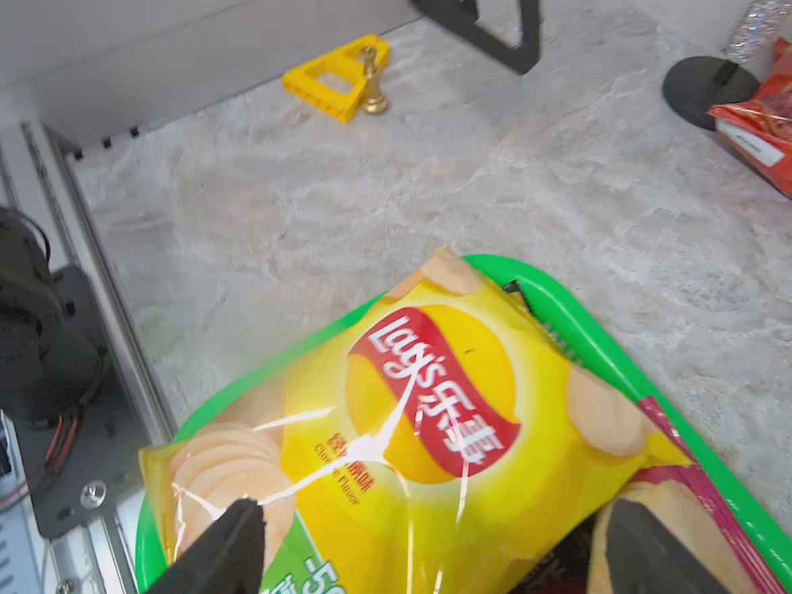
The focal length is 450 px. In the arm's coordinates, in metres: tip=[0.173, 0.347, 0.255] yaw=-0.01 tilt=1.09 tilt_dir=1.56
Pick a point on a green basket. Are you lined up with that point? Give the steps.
Green basket: at (556, 307)
Going straight down, the gripper lands at: (437, 560)
Offset right in the image ≈ 0.075 m
Offset up in the image ≈ 0.133 m
Image right, in the arm's axes = (cos(yaw), sin(yaw)) = (cos(-0.01), sin(-0.01)) = (1.000, -0.010)
Image up, in the arm's axes = (-sin(yaw), cos(yaw)) = (0.010, 1.000)
Move = offset right · image right + offset up · image up = 0.075 · (1.000, -0.010) + 0.133 · (0.010, 1.000) = (0.076, 0.132) m
New position = tip + move = (0.173, 0.347) + (0.076, 0.132) = (0.249, 0.479) m
Length of the move = √(0.076² + 0.132²) = 0.152 m
Lined up (within 0.02 m)? 0.152 ≥ 0.02, so no
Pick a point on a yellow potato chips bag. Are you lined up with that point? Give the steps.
Yellow potato chips bag: at (425, 451)
Going straight down, the gripper lands at: (437, 560)
Offset right in the image ≈ -0.005 m
Offset up in the image ≈ 0.036 m
Image right, in the arm's axes = (cos(yaw), sin(yaw)) = (cos(-0.01), sin(-0.01)) = (1.000, -0.010)
Image up, in the arm's axes = (-sin(yaw), cos(yaw)) = (0.010, 1.000)
Move = offset right · image right + offset up · image up = -0.005 · (1.000, -0.010) + 0.036 · (0.010, 1.000) = (-0.005, 0.036) m
New position = tip + move = (0.173, 0.347) + (-0.005, 0.036) = (0.168, 0.383) m
Length of the move = √((-0.005)² + 0.036²) = 0.036 m
Lined up (within 0.02 m)? 0.036 ≥ 0.02, so no
